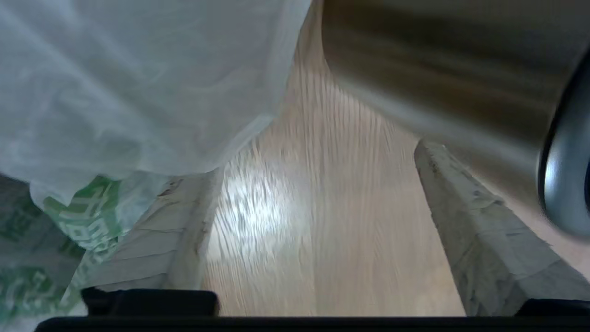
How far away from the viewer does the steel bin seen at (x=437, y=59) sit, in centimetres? Approx. 20.7 centimetres
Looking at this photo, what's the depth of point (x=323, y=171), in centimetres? Approx. 48.3 centimetres
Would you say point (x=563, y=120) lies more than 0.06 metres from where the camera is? Yes
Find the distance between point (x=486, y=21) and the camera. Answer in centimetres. Approx. 16.7 centimetres
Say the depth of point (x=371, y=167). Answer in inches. Approx. 19.7 inches
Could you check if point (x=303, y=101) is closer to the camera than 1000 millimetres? Yes
